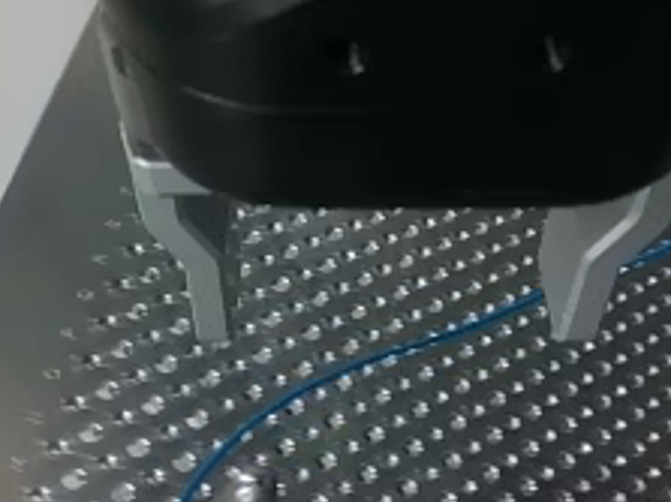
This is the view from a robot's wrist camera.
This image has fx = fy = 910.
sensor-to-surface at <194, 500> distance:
36.9 centimetres
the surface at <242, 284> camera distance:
43.0 centimetres
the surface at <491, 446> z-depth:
43.6 centimetres
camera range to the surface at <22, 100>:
44.6 centimetres
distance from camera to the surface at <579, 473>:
44.6 centimetres
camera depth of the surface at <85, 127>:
44.4 centimetres
